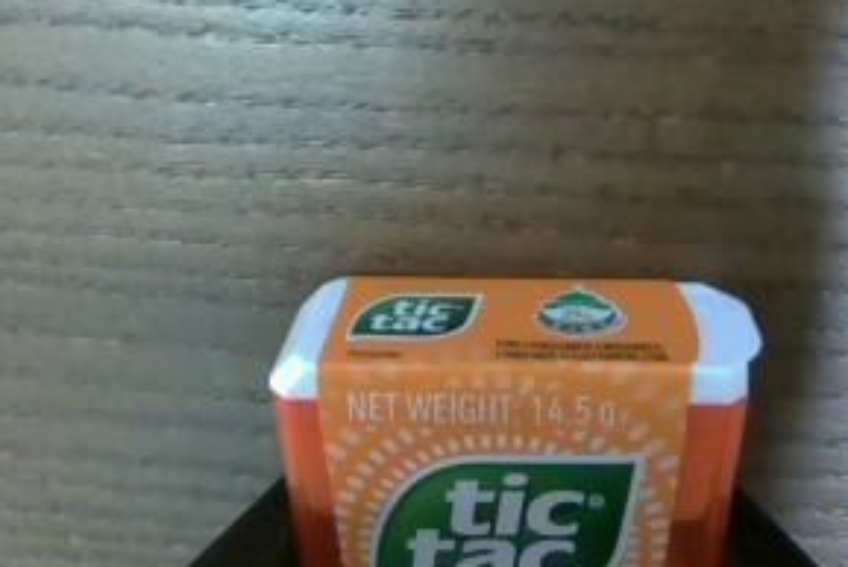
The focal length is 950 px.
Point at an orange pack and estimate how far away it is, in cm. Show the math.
Position in the image: (514, 409)
Opposite edges: (291, 495), (729, 495)
Apparent span = 729 − 291 = 438 px
Real span ≈ 3.5 cm
Depth = focal length × real span / apparent span = 950 × 3.5 / 438 = 7.6 cm
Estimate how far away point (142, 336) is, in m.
0.094
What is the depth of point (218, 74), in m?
0.085
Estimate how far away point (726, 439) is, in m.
0.075
